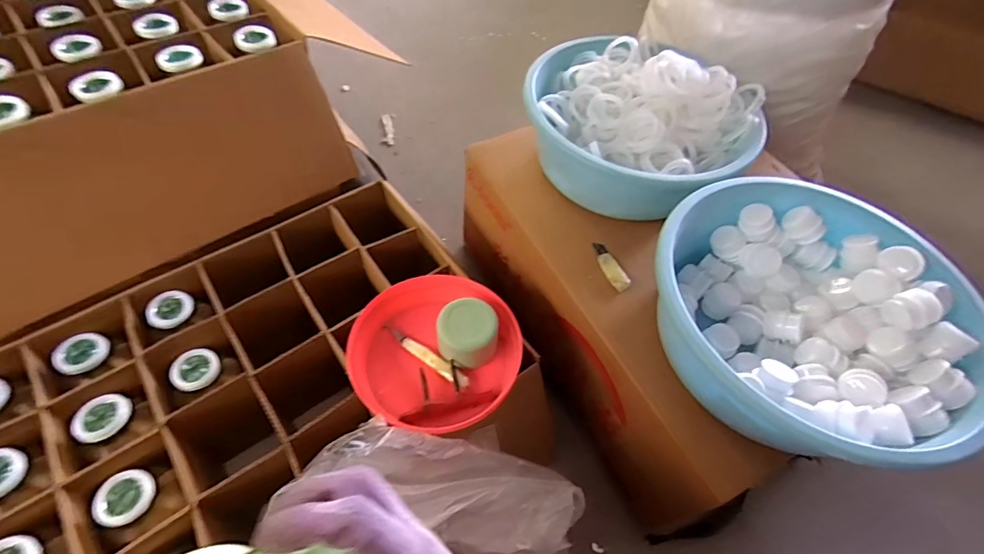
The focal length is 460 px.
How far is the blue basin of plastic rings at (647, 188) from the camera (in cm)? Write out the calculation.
Edge pixels: (529, 121), (766, 121)
Real span parallel to the image plane ~ 38.2 cm
Apparent span = 766 - 529 = 237 px
Distance = focal length * real span / apparent span = 460 * 38.2 / 237 = 74.1 cm
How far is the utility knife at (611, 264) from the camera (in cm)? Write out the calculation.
Edge pixels: (592, 243), (626, 289)
Real span parallel to the image plane ~ 8.6 cm
Apparent span = sqrt((626 - 592)**2 + (289 - 243)**2) = 57 px
Distance = focal length * real span / apparent span = 460 * 8.6 / 57 = 69.4 cm
